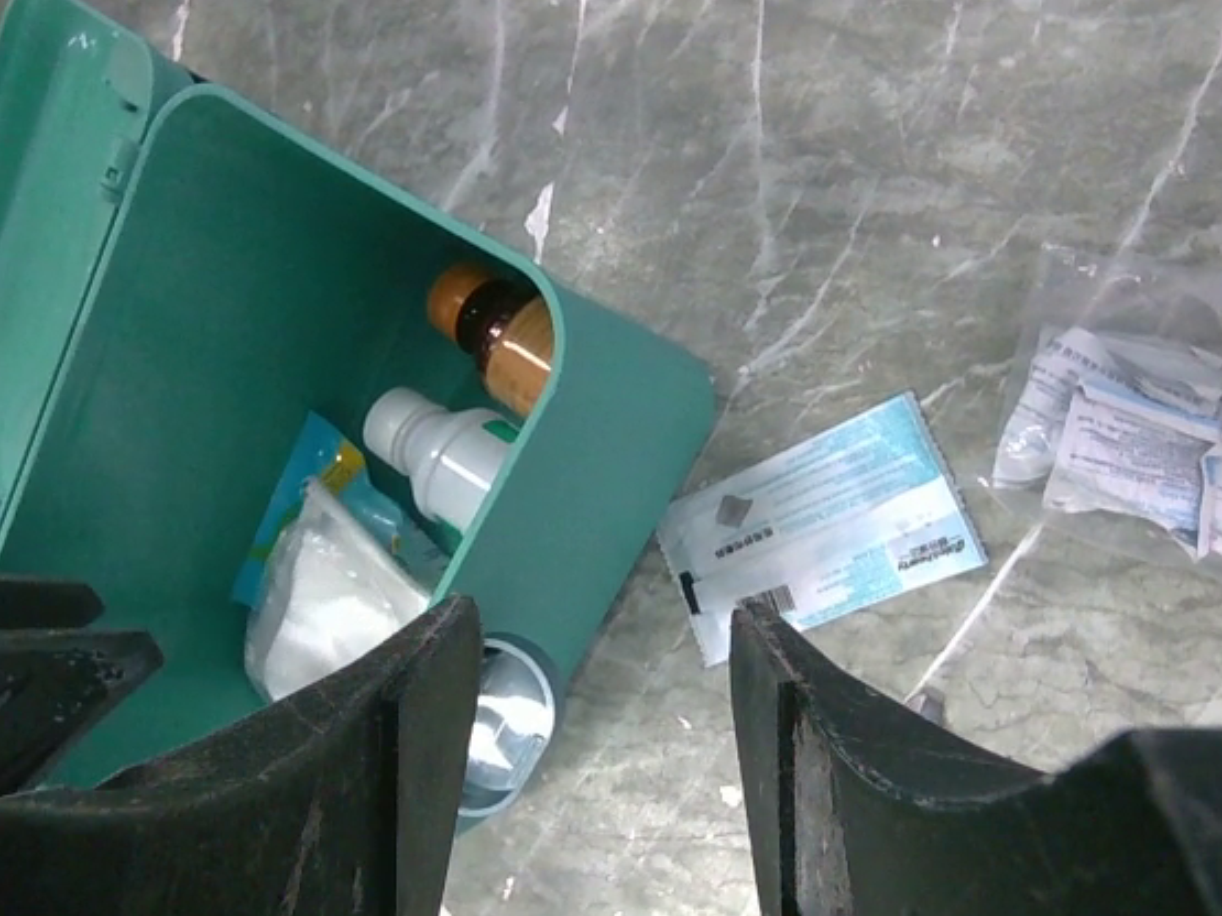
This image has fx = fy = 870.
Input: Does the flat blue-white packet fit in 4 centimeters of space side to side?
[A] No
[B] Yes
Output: [A]
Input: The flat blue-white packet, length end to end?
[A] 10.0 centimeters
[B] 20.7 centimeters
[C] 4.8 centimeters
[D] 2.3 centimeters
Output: [A]
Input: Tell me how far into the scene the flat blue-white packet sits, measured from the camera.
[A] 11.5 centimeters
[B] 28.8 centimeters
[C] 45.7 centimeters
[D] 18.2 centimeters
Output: [B]
